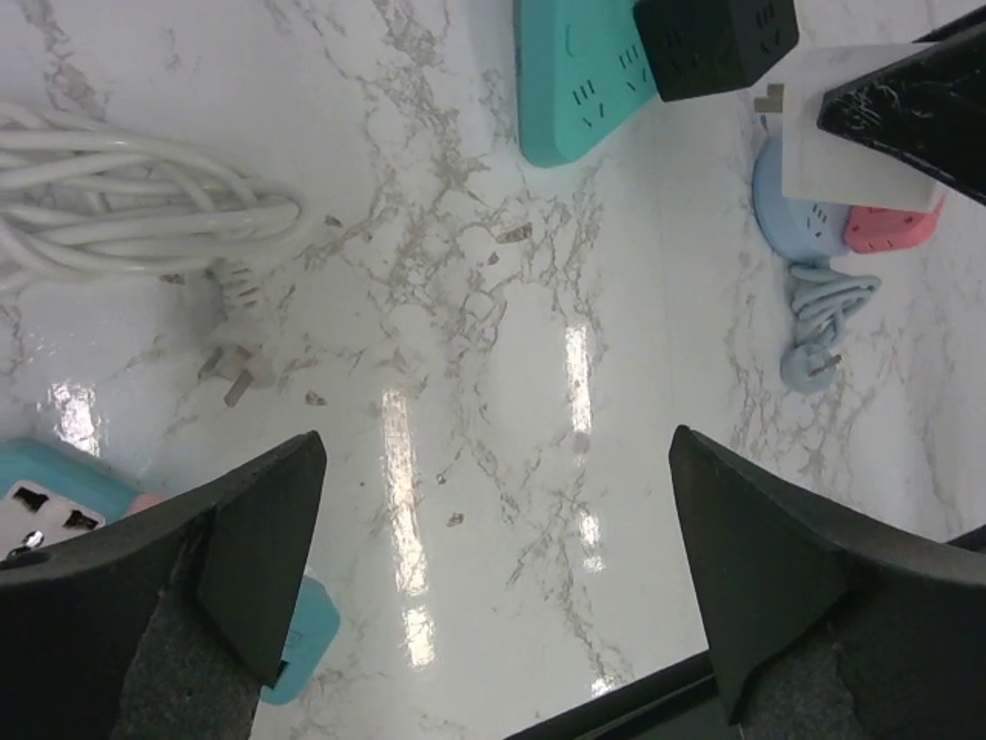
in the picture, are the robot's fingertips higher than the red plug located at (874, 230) No.
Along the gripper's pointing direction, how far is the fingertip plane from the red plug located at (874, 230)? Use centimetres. About 26.8 centimetres along the axis.
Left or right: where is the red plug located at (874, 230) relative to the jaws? For the red plug located at (874, 230), it's right.
